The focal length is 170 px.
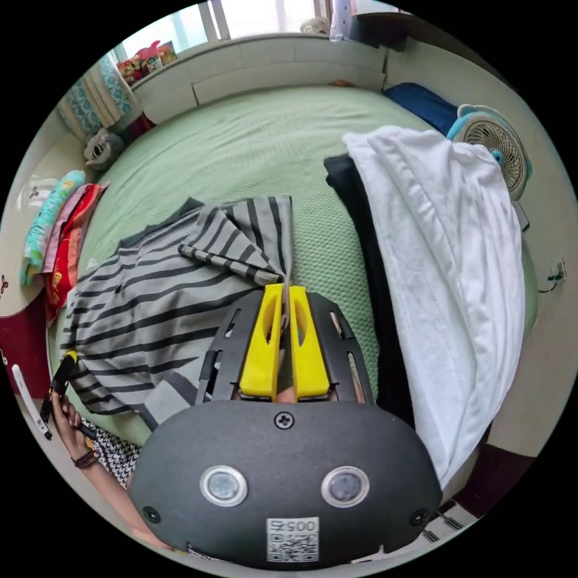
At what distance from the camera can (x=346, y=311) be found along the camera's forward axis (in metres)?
0.20

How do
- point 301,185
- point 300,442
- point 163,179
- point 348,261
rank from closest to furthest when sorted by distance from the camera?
1. point 300,442
2. point 348,261
3. point 301,185
4. point 163,179

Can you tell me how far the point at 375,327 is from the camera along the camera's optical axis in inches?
7.51

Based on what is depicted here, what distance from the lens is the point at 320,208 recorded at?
240 millimetres

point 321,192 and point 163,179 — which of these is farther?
point 163,179

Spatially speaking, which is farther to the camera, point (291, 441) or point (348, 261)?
point (348, 261)

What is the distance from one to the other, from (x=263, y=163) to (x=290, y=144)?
0.303ft

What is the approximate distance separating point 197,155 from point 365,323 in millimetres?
569

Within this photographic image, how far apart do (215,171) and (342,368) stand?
1.374ft

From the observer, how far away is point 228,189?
270 mm

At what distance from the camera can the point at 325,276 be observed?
0.704 ft

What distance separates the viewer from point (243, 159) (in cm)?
29.4

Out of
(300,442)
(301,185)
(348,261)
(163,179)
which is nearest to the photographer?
(300,442)

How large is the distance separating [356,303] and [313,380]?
0.16 metres

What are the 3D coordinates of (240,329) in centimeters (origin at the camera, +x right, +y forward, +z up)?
(-2.6, 8.4, -1.8)

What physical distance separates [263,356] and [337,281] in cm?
16.5

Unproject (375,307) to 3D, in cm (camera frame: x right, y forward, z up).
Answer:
(10.5, 19.1, -1.7)

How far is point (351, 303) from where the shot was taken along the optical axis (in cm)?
20.5

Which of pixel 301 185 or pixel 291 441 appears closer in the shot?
pixel 291 441

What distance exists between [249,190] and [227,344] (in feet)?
0.93

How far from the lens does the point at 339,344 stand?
0.253 ft

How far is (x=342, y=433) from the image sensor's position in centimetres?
4.1

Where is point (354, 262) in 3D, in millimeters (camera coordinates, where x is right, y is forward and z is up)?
(87, 215, 42)
